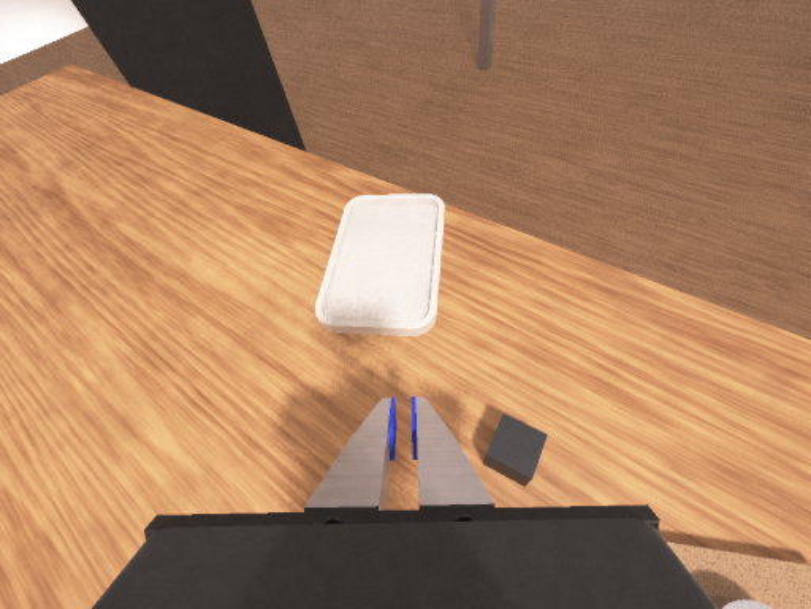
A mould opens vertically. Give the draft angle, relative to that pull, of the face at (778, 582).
Approximately 90°.
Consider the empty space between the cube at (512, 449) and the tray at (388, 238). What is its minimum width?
Approximately 4.0 inches.
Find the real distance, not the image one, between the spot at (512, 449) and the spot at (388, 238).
Approximately 10.0 inches.
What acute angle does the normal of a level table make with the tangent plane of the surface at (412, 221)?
Approximately 90°.
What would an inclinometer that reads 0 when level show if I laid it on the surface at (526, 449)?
Approximately 0°.
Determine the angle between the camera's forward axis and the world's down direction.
Approximately 35°.
